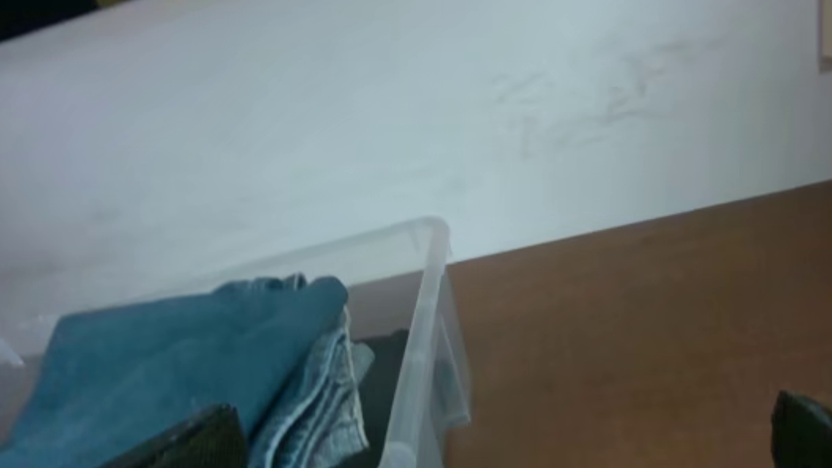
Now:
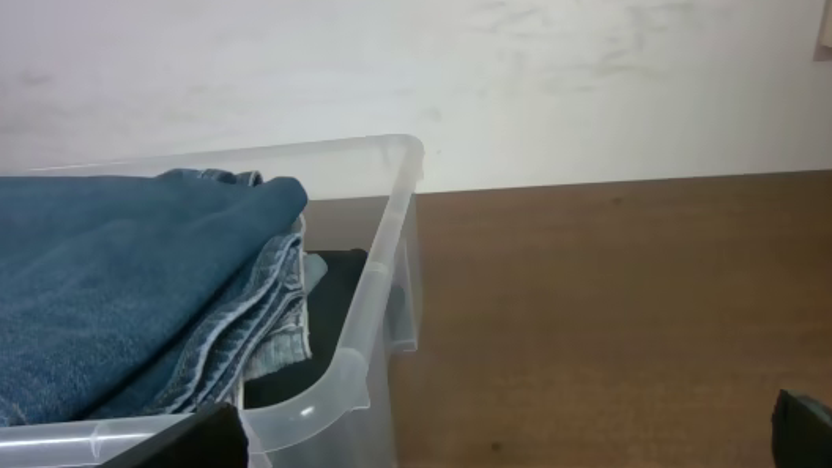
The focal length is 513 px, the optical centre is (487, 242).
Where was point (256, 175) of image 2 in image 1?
[299, 277]
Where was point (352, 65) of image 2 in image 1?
[375, 154]
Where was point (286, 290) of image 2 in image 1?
[337, 385]
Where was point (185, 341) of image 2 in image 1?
[252, 449]
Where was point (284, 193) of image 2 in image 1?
[325, 292]
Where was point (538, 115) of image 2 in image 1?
[555, 171]
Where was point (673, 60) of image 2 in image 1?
[677, 98]
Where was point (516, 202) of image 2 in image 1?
[548, 257]
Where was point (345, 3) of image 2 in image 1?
[361, 101]
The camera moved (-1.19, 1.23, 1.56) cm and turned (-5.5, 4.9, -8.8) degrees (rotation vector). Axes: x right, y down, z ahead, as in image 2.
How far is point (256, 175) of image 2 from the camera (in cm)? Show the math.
Match in image 1: (299, 277)
Lens distortion: small
With the camera's turn undone = (299, 277) rotated by (5.5, -4.9, 8.8) degrees = (248, 195)
Disparity in y = 195 - 175 = 20 px
Pixels from centre = 195 - 242 = -47 px
Depth = (focal length * move down - pixels from centre * move ahead) / disparity = (513 * 1.23 - (-47) * 1.56) / 20 = (630.99 - (-73.32)) / 20 = 704.31 / 20 = 35.2 cm
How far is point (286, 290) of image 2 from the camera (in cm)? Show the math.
Match in image 1: (337, 385)
Lens distortion: small
With the camera's turn undone = (337, 385) rotated by (5.5, -4.9, 8.8) degrees = (275, 309)
Disparity in y = 309 - 290 = 19 px
Pixels from centre = 309 - 242 = 67 px
Depth = (focal length * move down - pixels from centre * move ahead) / disparity = (513 * 1.23 - 67 * 1.56) / 19 = (630.99 - 104.52) / 19 = 526.47 / 19 = 27.7 cm
